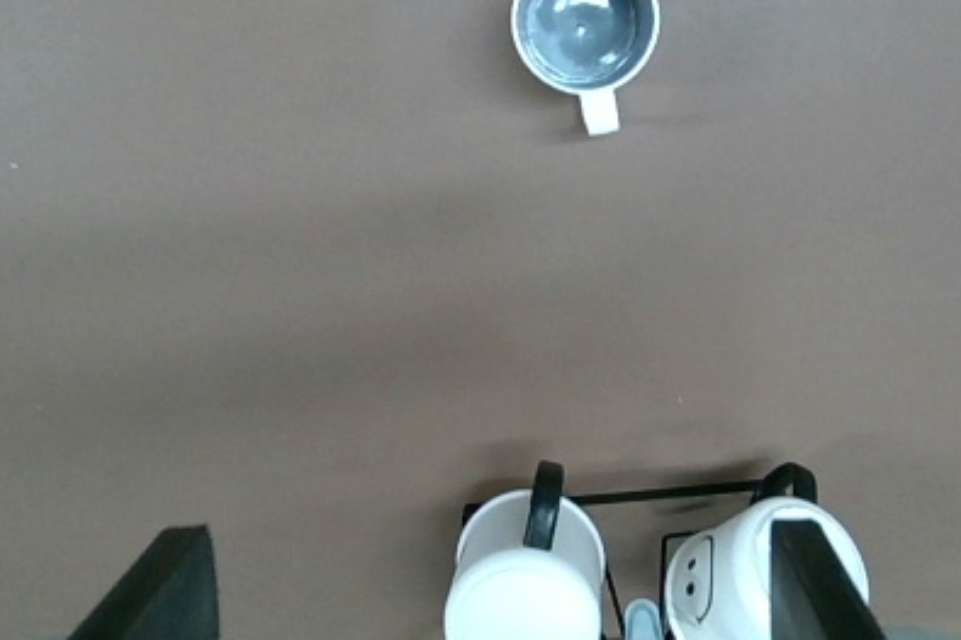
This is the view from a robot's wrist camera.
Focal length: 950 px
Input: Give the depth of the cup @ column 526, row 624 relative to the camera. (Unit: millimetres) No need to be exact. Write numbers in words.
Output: four hundred ninety-nine millimetres
